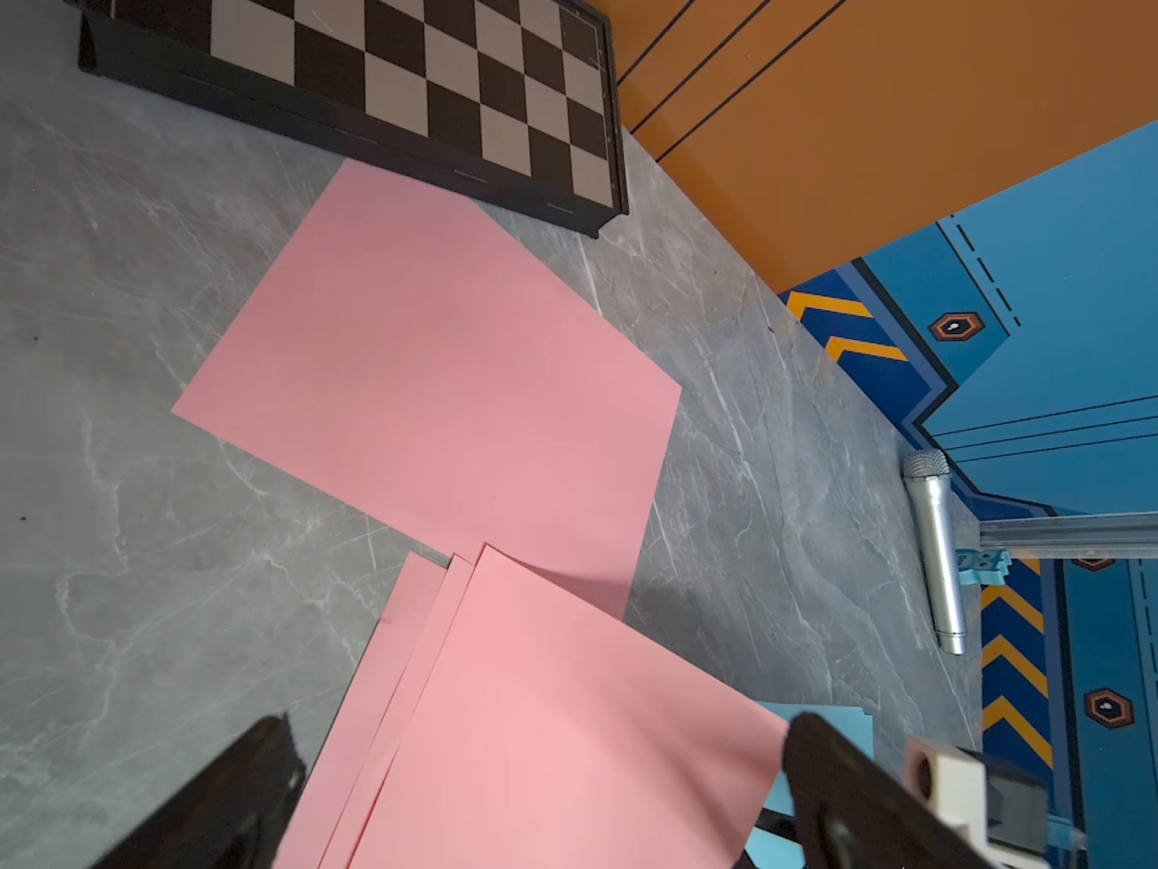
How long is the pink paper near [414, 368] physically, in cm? 29.3
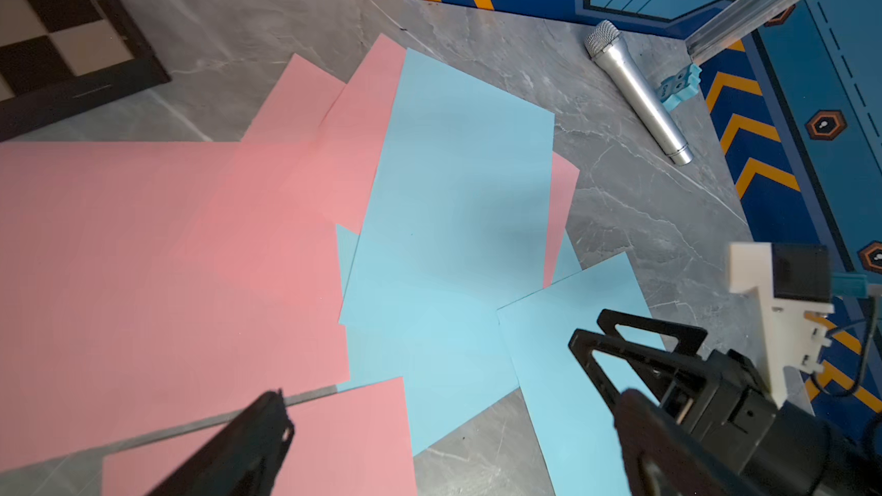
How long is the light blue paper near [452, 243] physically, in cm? 35.9
